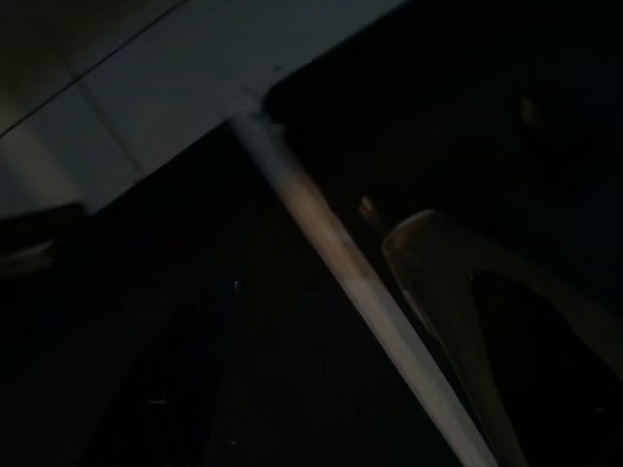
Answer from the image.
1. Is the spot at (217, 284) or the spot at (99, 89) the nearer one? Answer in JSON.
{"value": "spot at (217, 284)"}
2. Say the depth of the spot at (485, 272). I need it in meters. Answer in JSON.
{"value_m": 0.104}
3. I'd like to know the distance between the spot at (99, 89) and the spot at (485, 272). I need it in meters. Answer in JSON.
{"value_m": 0.698}
